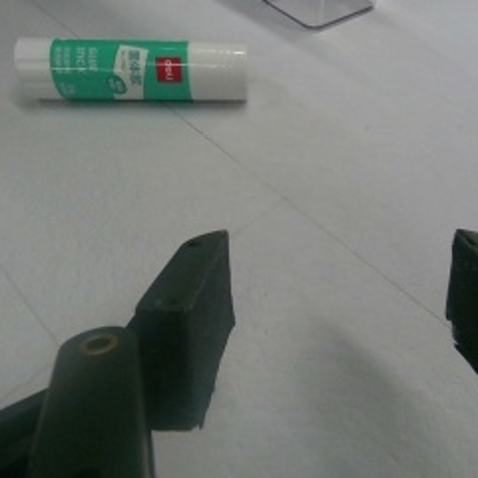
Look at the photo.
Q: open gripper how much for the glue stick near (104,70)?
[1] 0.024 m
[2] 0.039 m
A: 1
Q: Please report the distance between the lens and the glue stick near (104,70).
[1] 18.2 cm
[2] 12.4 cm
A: 1
